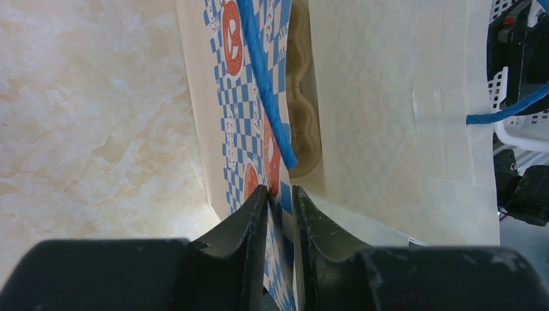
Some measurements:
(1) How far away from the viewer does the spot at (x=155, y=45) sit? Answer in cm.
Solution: 33.0
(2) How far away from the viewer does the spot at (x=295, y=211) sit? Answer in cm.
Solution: 11.1
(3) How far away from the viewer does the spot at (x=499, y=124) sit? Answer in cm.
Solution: 38.9
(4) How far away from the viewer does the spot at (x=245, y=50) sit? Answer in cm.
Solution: 15.5
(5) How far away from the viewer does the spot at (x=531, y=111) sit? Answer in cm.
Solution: 48.5
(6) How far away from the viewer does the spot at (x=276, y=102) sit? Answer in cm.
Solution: 13.7
